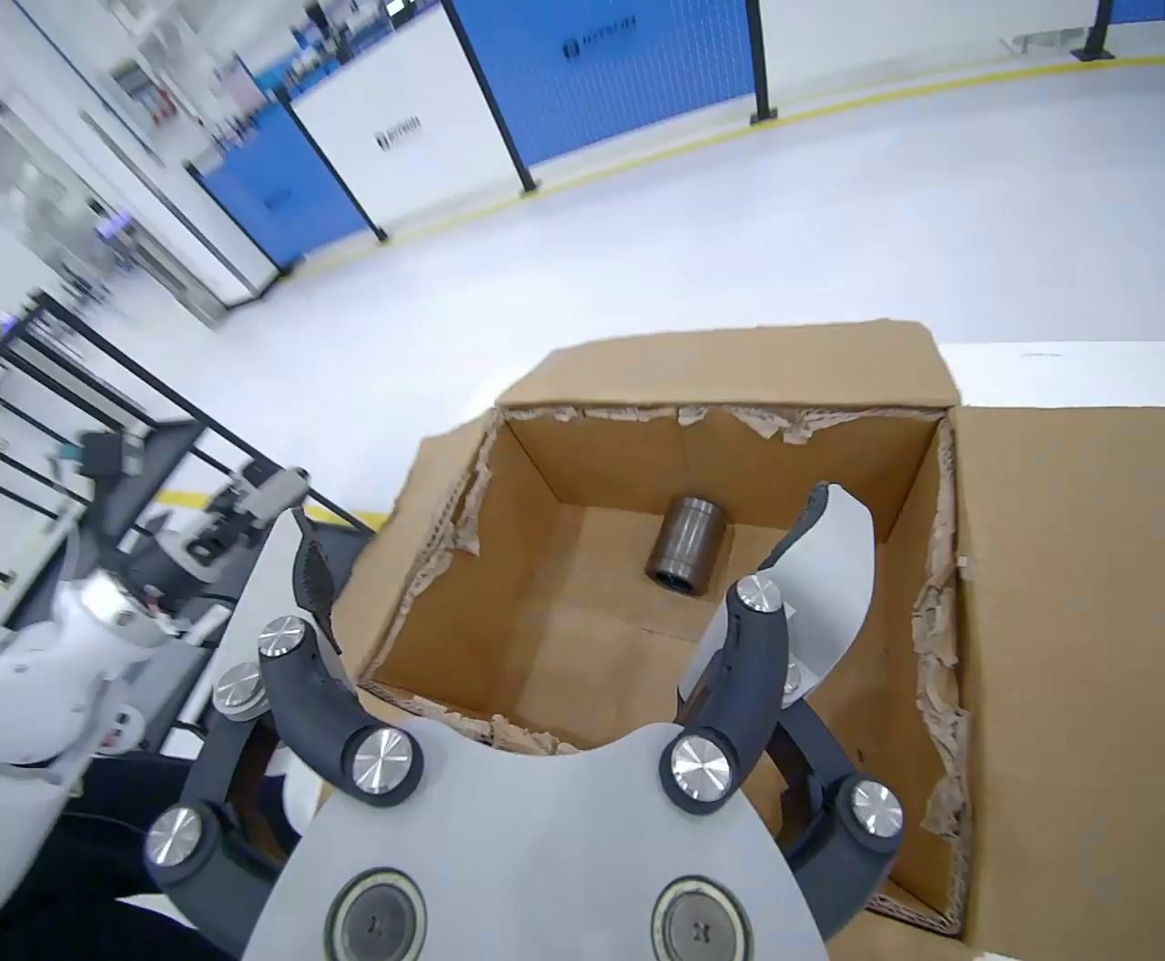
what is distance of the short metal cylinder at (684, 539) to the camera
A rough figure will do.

The short metal cylinder at (684, 539) sits about 36 centimeters away.

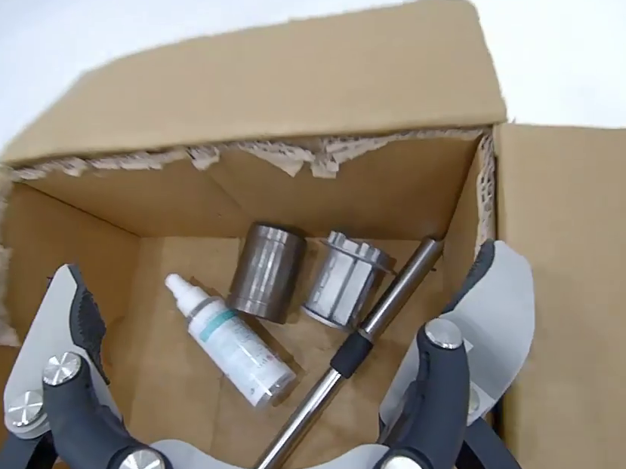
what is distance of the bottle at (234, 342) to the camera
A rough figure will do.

The bottle at (234, 342) sits about 27 centimeters away.

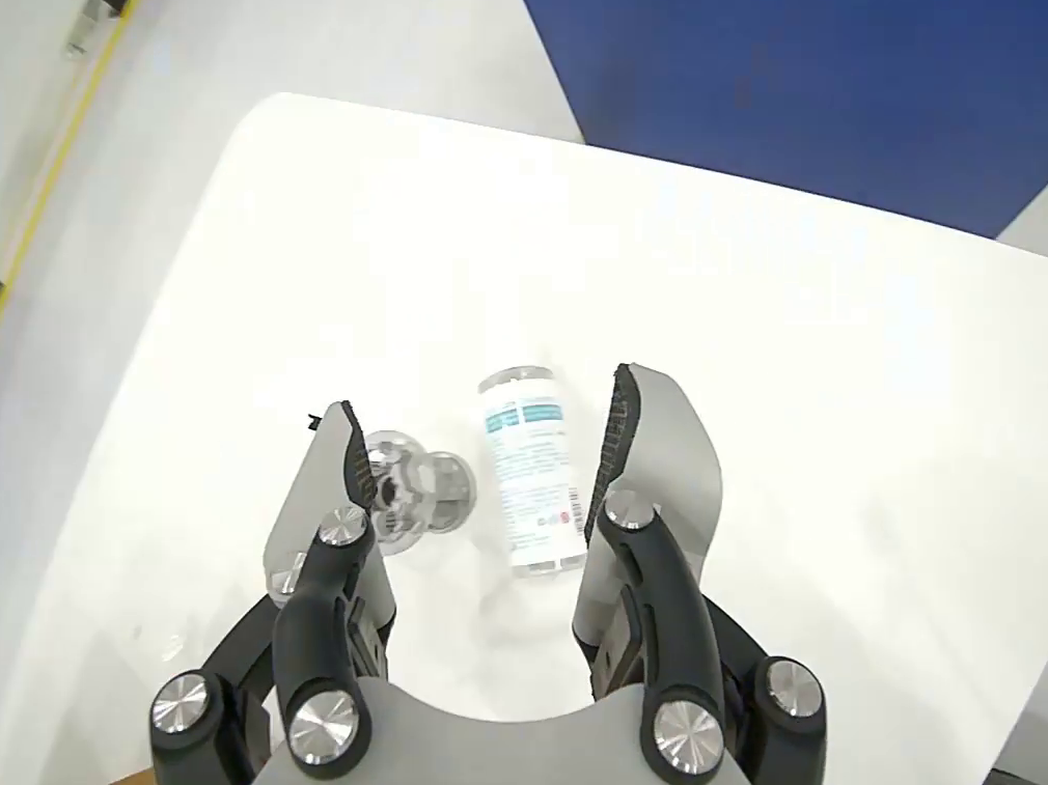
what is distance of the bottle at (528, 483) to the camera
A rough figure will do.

The bottle at (528, 483) sits about 22 centimeters away.

